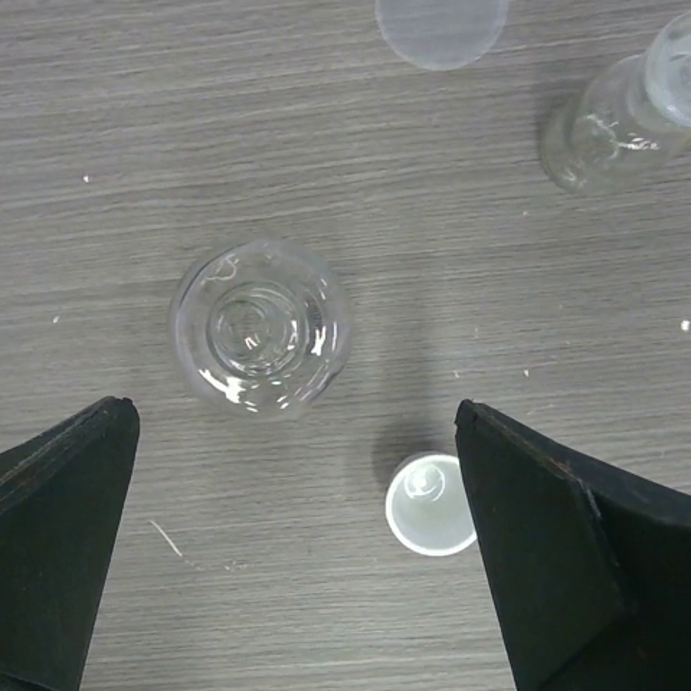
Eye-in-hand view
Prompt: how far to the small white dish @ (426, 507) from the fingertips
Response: That's about 5.4 inches.

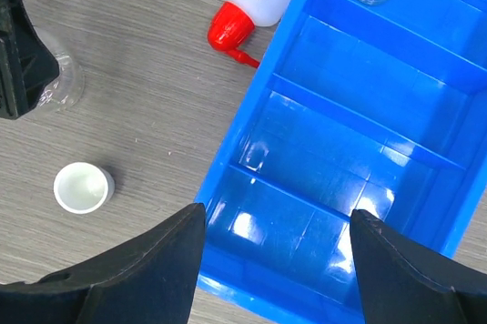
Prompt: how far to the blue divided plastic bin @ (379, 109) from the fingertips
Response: That's about 9.4 inches.

